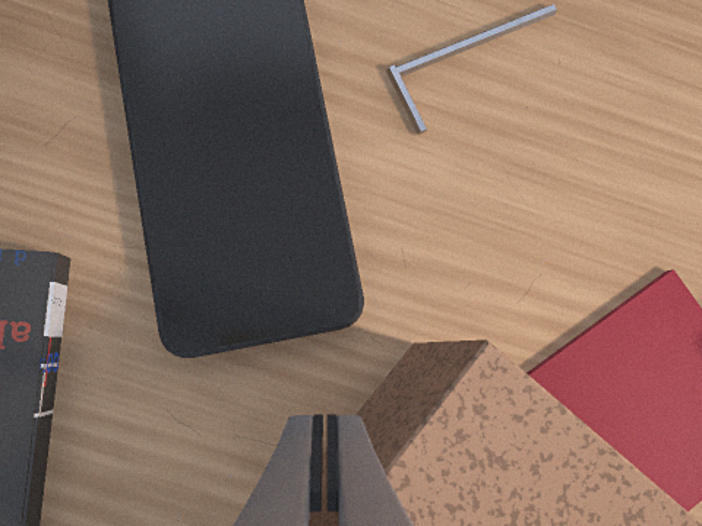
How far off is the tile at x=664, y=390 from whoever took this picture?
A. 44 centimeters
B. 5 centimeters
C. 22 centimeters
D. 11 centimeters
Answer:
C. 22 centimeters
The spot at x=657, y=82 farther than the spot at x=50, y=354 by?
A. 6 centimeters
B. 9 centimeters
Answer:
A. 6 centimeters
Tell me the distance from the camera to the hex key at x=451, y=51.
A. 23 centimeters
B. 11 centimeters
Answer:
A. 23 centimeters
